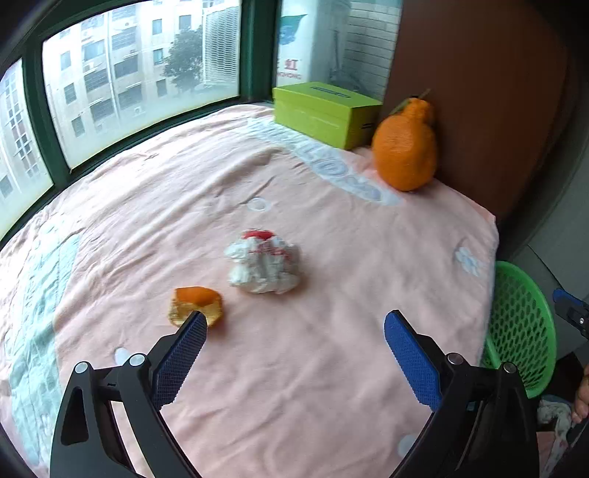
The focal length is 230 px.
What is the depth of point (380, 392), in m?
0.14
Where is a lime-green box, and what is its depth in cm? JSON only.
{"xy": [326, 111], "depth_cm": 35.5}
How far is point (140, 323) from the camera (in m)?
0.17
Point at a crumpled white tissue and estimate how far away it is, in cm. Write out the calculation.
Position in the image: (263, 266)
Edges: (232, 261), (298, 261)
Size in pixels = 298 - 232 = 66 px
Physical size ~ 5.5 cm
Distance from the camera = focal length * physical size / size in pixels = 230 * 5.5 / 66 = 19.2 cm
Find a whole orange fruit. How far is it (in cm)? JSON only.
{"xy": [405, 146], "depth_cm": 26.3}
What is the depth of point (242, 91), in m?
0.59
